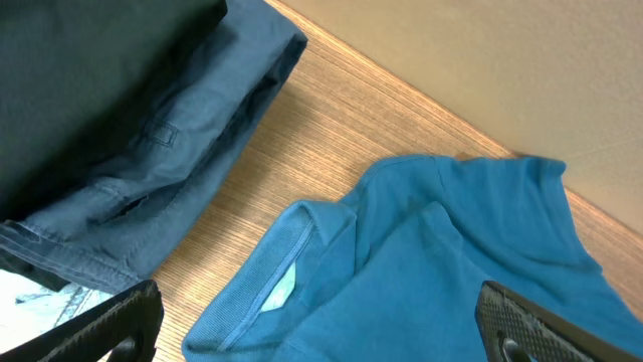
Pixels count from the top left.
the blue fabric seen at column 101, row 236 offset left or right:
Left by 137 mm.
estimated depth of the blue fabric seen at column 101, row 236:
203 mm.
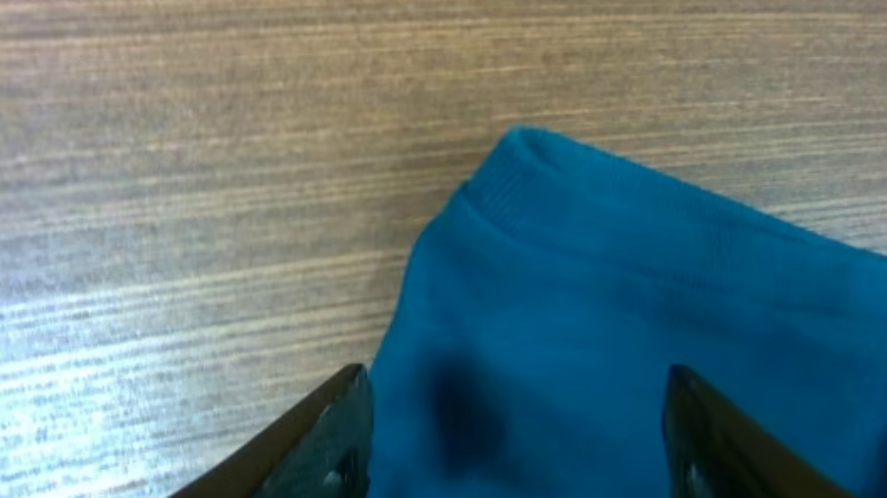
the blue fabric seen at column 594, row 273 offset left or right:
Right by 19 mm.
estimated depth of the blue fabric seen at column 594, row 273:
139 mm.
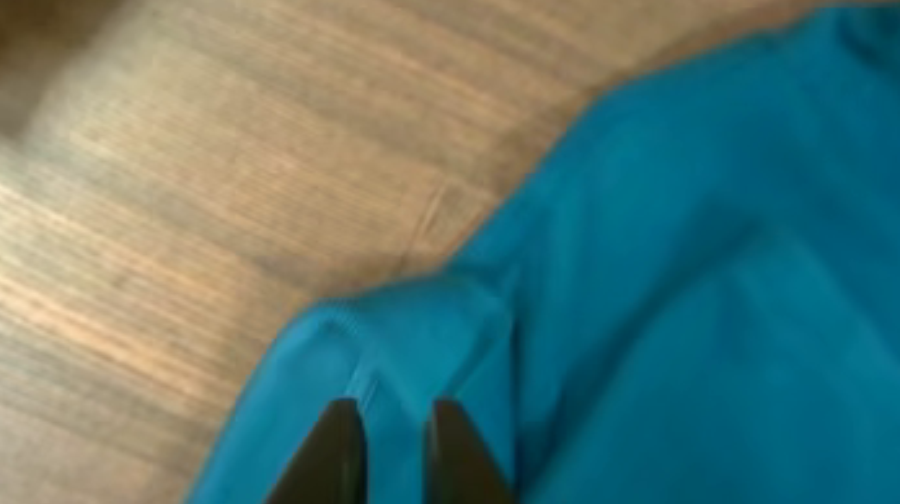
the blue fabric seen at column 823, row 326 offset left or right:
Right by 147 mm.
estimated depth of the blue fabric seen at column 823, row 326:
289 mm.
